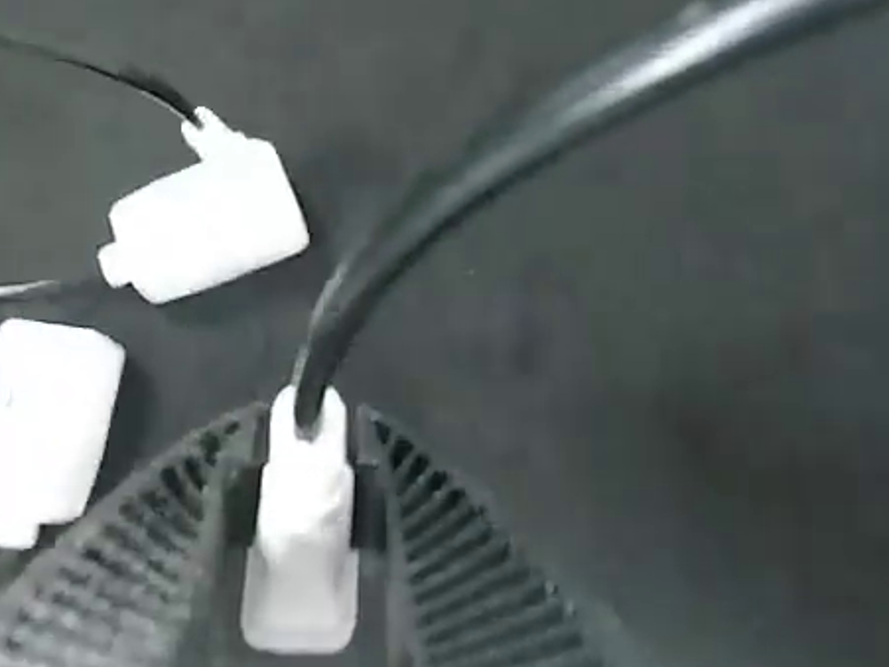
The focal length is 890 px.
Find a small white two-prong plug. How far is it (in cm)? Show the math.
Location: (306, 533)
Endpoints: (257, 519), (351, 519)
Size in the image = 351 - 257 = 94 px
Physical size ≈ 1.3 cm
Distance = focal length * physical size / size in the image = 890 * 1.3 / 94 = 12.3 cm
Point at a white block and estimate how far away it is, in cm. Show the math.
Location: (42, 401)
Endpoints: (11, 548), (63, 327)
Size in the image = sqrt((63 - 11)^2 + (548 - 327)^2) = 227 px
Physical size ≈ 5.8 cm
Distance = focal length * physical size / size in the image = 890 * 5.8 / 227 = 22.7 cm
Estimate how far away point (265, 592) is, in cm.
12.3
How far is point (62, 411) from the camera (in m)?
0.234
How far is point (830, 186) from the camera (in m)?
0.247
